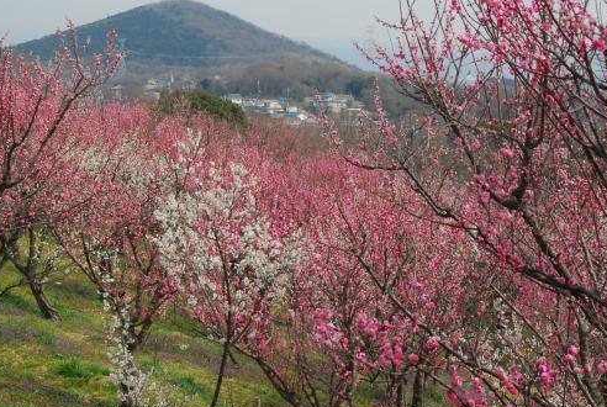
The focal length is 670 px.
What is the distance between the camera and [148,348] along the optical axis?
16279 mm

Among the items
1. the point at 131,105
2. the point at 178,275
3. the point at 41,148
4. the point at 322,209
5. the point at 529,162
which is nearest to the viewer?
the point at 529,162

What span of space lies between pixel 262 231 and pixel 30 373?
5663 mm

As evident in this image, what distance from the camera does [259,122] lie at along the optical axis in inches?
2139

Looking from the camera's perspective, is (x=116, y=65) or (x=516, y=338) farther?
(x=516, y=338)

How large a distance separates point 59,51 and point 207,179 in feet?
12.2

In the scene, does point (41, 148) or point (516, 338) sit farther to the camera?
point (516, 338)

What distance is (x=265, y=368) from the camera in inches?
352

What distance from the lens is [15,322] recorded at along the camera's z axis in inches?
627

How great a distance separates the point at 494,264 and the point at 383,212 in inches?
137

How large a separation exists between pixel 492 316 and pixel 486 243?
39.8ft

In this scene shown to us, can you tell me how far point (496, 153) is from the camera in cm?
548

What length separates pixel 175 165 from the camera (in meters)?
13.7

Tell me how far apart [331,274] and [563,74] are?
6.57 m

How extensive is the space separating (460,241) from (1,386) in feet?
28.9

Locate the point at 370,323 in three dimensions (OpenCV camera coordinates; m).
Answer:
(0.37, 0.67, 3.73)

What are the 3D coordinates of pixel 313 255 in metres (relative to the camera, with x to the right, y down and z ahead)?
(0.18, 0.89, 11.43)

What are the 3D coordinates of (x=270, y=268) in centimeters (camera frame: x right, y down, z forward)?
(-49, 98, 1016)

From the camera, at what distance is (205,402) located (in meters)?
13.3

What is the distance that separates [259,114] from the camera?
224 feet

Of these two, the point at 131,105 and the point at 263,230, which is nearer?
the point at 263,230

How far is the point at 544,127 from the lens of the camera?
4.60 m

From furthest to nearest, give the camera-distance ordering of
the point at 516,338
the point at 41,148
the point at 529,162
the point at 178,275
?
the point at 516,338, the point at 178,275, the point at 41,148, the point at 529,162
